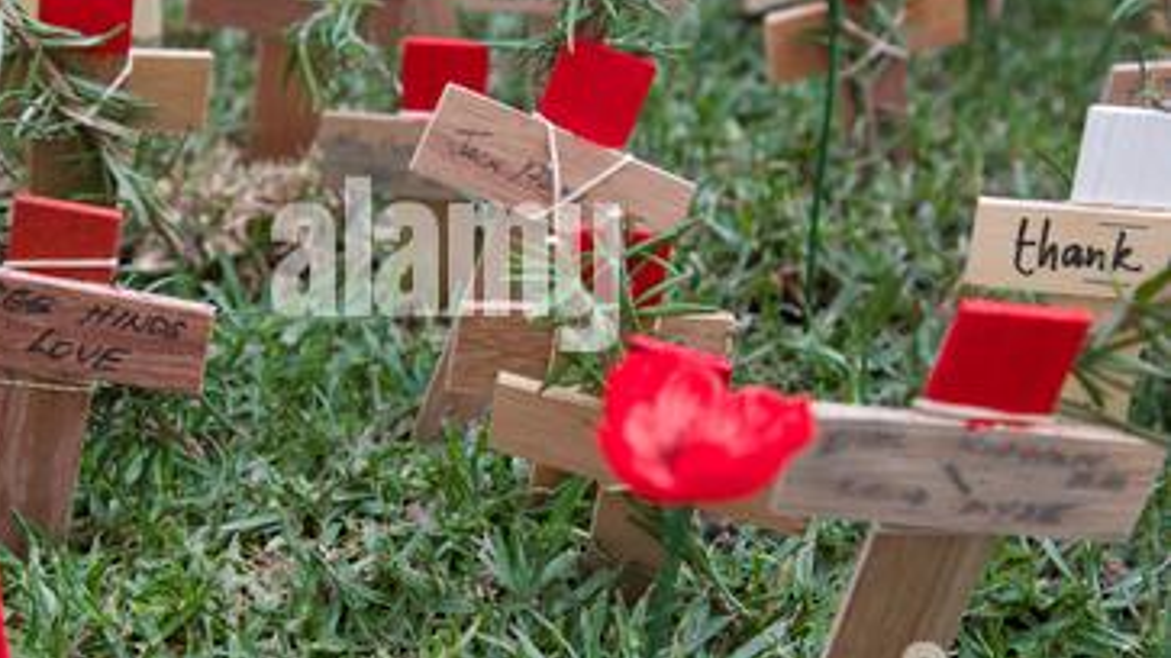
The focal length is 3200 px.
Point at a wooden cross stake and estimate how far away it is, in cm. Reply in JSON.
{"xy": [520, 179], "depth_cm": 146.9}
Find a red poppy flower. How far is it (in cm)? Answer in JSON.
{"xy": [695, 427], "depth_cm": 119.8}
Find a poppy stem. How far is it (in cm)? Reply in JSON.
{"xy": [824, 140], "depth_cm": 167.4}
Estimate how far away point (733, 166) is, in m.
1.943
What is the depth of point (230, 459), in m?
1.606
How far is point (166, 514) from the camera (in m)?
1.564
